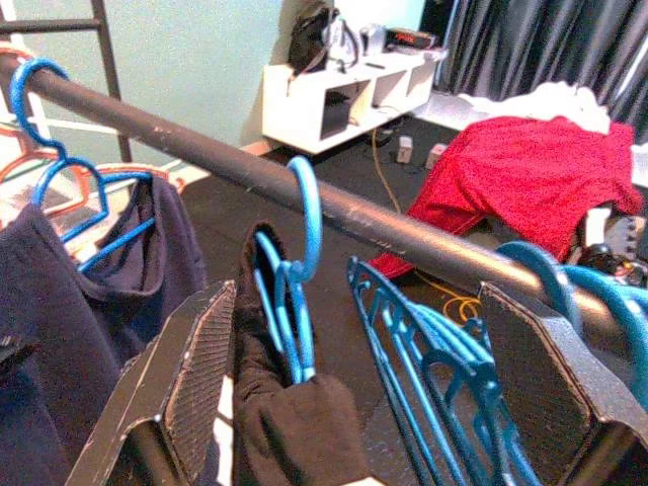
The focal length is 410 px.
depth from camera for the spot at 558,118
About 141.4cm.

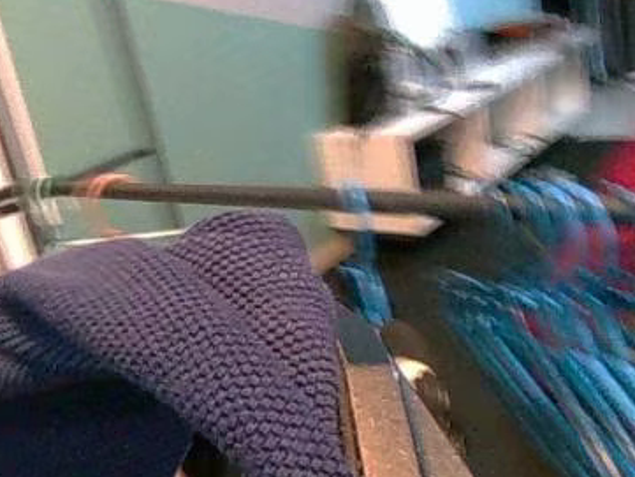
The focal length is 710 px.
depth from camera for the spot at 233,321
About 7.6cm.

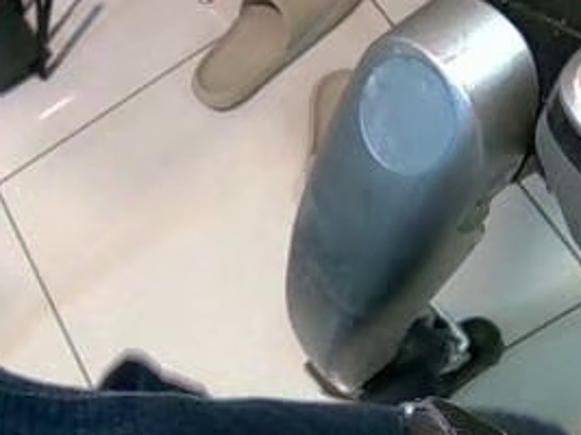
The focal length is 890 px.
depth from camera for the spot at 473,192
About 39.0cm.

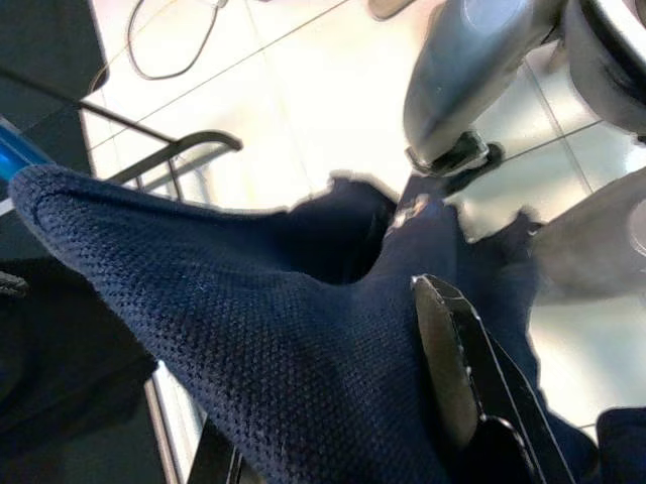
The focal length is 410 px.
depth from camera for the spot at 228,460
About 6.4cm.

